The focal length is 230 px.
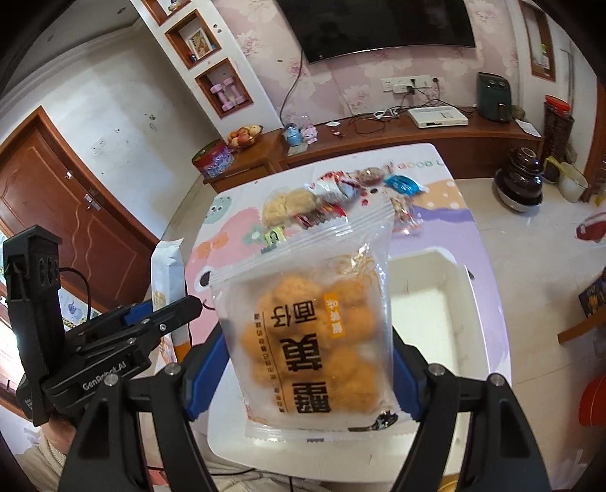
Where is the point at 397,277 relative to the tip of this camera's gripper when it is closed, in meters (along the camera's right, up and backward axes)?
(0.118, 0.014, -0.148)

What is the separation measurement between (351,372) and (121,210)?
2.28 meters

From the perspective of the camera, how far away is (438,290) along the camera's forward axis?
285mm

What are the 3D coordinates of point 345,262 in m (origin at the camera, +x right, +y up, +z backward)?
(0.016, -0.001, -0.087)

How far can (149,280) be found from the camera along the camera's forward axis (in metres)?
1.98

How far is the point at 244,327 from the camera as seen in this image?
99 millimetres

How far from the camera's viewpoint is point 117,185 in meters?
1.54

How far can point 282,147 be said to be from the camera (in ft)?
4.38

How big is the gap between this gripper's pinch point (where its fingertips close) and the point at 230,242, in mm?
442

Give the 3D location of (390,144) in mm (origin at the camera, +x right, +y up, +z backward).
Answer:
(468, 630, -1076)

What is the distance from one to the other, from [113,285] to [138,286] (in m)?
0.29

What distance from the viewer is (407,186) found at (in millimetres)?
390

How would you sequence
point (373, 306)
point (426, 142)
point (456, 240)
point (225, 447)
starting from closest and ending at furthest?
point (373, 306) → point (225, 447) → point (456, 240) → point (426, 142)

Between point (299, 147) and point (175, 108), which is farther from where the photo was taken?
point (175, 108)

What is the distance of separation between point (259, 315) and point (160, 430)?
0.206ft

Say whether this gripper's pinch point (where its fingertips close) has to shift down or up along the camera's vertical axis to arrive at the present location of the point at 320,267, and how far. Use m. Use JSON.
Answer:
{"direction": "up", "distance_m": 0.034}

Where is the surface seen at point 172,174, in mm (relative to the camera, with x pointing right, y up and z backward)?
(-1463, 957, -2155)

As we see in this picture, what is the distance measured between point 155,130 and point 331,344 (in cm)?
280.7

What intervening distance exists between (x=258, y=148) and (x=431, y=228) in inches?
47.94

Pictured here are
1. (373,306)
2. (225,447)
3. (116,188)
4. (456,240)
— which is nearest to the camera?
(373,306)

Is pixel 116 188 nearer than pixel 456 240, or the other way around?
pixel 456 240

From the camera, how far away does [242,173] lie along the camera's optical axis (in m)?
1.26

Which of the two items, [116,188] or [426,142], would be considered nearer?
[426,142]

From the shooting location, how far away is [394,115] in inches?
45.52

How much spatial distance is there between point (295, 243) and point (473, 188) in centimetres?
150.8

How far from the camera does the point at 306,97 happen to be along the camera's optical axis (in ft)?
4.14

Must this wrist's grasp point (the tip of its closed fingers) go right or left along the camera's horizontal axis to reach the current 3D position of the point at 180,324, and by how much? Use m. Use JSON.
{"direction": "left", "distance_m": 0.092}
